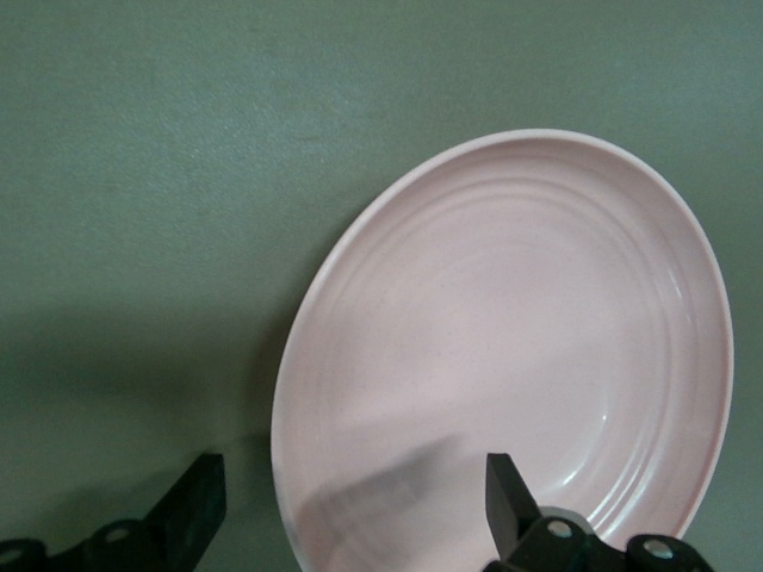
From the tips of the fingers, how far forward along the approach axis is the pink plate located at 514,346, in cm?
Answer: 2.5 cm
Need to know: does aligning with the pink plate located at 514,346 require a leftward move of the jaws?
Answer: no
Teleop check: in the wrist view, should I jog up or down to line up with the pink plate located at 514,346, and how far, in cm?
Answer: 3.8 cm up
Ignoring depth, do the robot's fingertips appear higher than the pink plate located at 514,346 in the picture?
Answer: no
